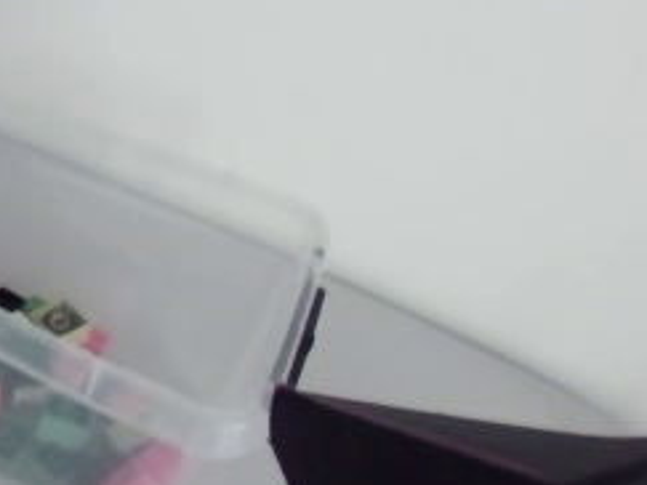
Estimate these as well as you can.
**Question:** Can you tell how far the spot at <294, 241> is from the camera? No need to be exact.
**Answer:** The spot at <294, 241> sits about 0.38 meters away.

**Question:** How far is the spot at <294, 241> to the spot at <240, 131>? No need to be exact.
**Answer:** About 0.26 meters apart.

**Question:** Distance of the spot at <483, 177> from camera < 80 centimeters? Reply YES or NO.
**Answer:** YES

